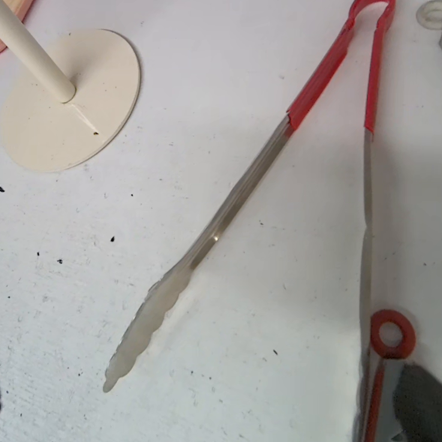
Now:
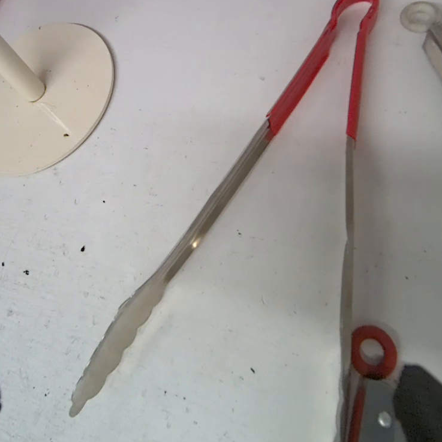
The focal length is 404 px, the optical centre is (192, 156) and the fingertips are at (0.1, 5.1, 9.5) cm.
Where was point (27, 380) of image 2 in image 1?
[61, 361]
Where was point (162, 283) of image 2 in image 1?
[187, 271]
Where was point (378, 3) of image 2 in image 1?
[394, 3]
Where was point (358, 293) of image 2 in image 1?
[377, 279]
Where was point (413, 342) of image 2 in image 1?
[431, 326]
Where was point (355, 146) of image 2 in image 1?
[372, 139]
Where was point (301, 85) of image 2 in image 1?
[320, 82]
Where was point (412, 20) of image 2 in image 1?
[429, 18]
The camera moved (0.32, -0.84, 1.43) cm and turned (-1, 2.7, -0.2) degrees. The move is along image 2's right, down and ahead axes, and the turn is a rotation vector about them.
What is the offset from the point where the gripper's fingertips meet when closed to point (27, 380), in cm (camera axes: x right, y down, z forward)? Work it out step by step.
Same point in image 1: (61, 361)
Lens distortion: small
Corrected for the turn = (61, 361) rotated by (1, -2.7, 0.2) degrees = (40, 355)
Shift in y = 355 - 380 = -25 px
Pixels from centre = 355 - 156 = 199 px
Depth = (focal length · move down - pixels from centre · move ahead) / shift = (404 · (-0.84) - 199 · 1.43) / (-25) = (-339.36 - 284.57) / (-25) = -623.93 / (-25) = 25.0 cm
Right of the camera ≈ -10.3 cm
Down from the camera ≈ 13.0 cm
Offset = (right, down, depth) - fingertips = (-10.3, 13.0, 25.0) - (0.1, 5.1, 9.5) = (-10.4, 7.9, 15.5) cm
If I closed now, would that point be between the fingertips? no
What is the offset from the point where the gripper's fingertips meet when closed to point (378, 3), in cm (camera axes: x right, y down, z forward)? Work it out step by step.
Same point in image 1: (394, 3)
Lens distortion: small
Corrected for the turn = (394, 3) rotated by (1, -2.7, 0.2) degrees = (373, -1)
Shift in x = 373 - 378 = -5 px, too small to triangulate
Depth by eye ≈ 27.3 cm
Right of the camera ≈ 12.5 cm
Down from the camera ≈ -9.6 cm
Offset = (right, down, depth) - fingertips = (12.5, -9.6, 27.3) - (0.1, 5.1, 9.5) = (12.4, -14.7, 17.8) cm
If I closed now, would that point be between the fingertips? no
